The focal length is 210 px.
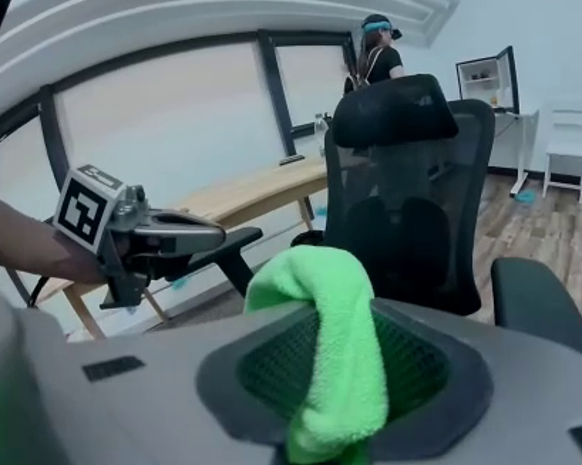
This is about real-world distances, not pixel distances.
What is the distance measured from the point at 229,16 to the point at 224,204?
1.40 metres

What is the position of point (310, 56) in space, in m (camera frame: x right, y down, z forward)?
(0.100, -1.601, 1.575)

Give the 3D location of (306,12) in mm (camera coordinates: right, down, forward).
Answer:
(10, -1716, 1178)

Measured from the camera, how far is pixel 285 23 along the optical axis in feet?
4.23

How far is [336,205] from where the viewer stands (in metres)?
0.67

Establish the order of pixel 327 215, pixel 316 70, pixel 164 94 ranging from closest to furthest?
pixel 327 215, pixel 164 94, pixel 316 70

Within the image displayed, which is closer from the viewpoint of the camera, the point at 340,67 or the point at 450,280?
the point at 450,280

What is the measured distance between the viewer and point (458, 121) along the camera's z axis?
15.06 inches

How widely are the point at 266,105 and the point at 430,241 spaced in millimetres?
1700

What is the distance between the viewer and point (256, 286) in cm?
13.4

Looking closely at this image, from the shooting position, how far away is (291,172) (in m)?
1.00

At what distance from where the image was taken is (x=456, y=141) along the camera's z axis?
0.39m

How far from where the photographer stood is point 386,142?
0.55 meters

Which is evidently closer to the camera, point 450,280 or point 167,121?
point 450,280

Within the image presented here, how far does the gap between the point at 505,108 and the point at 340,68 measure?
158.0 cm

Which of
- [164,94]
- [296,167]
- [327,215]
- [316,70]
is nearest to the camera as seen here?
[327,215]

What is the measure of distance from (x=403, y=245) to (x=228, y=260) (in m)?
0.44

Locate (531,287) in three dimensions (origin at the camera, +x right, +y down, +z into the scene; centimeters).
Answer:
(25.5, 7.8, 14.5)

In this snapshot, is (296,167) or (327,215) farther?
(296,167)

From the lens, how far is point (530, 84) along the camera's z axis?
905mm

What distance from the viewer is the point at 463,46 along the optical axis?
128.7 cm

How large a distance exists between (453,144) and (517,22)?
7.754 ft

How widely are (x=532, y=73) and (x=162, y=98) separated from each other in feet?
10.73
